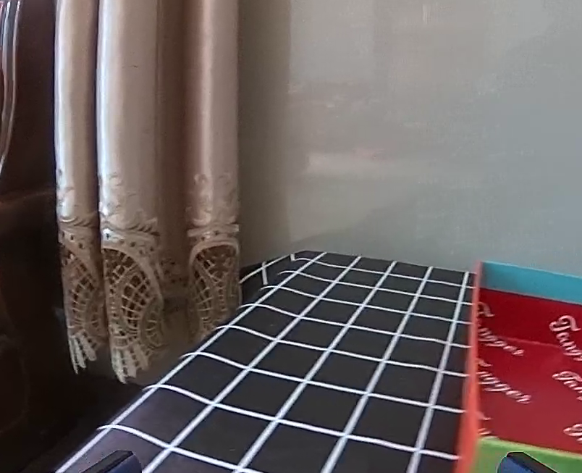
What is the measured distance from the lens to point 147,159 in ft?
1.823

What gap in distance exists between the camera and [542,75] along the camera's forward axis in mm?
524

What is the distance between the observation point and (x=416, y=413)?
287mm

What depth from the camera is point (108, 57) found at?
0.514 metres

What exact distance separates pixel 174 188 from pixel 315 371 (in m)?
0.336

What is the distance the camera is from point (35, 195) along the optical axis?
0.598 m

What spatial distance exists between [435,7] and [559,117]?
180 mm

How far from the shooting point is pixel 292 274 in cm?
51.6

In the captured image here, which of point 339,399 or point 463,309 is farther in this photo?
point 463,309

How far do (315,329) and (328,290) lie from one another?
0.291ft

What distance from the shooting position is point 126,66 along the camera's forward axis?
52.0 centimetres

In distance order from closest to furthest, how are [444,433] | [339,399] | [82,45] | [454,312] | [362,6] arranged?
[444,433] < [339,399] < [454,312] < [82,45] < [362,6]

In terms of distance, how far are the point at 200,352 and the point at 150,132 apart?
0.955ft

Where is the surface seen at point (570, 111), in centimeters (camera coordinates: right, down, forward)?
(29.6, -14.5, 52.0)

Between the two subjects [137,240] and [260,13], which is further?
[260,13]

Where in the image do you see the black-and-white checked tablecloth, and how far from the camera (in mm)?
[293,398], 303 mm

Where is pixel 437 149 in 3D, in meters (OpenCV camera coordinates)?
(0.160, -0.100, 0.582)

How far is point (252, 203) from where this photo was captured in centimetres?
67.4
